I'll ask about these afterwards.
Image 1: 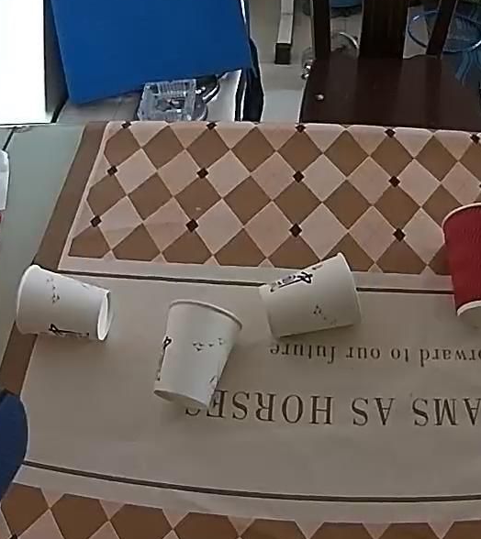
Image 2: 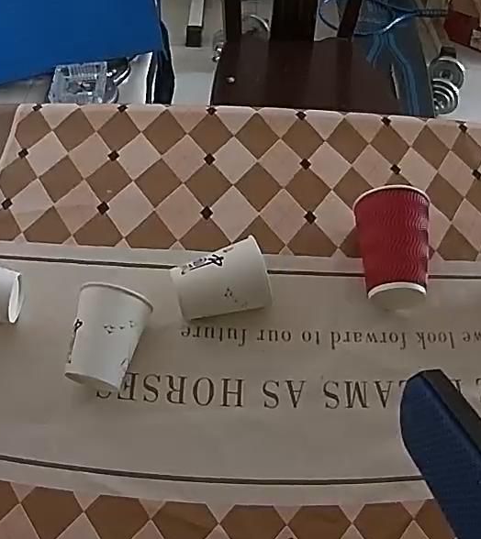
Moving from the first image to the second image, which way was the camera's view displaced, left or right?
right
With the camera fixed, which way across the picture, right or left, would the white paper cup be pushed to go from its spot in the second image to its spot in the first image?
right
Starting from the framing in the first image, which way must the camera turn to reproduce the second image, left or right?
right
